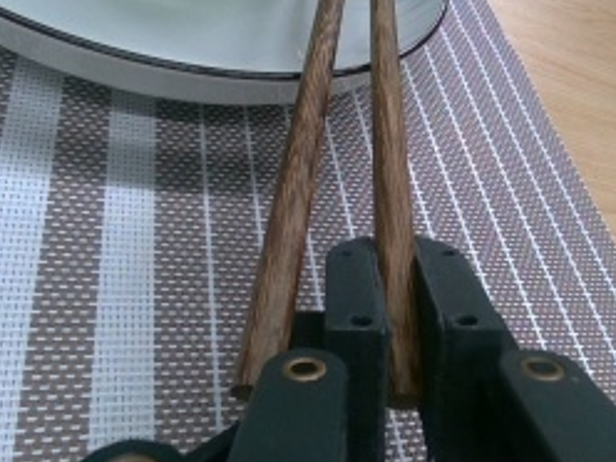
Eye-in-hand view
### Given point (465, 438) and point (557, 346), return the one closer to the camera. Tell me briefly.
That would be point (465, 438).

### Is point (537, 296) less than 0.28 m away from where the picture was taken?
Yes.

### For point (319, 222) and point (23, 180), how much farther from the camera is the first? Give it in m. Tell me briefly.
I'd say 0.021 m.

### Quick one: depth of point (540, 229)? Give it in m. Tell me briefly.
That's 0.172 m.

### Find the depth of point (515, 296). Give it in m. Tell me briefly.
It's 0.151 m away.

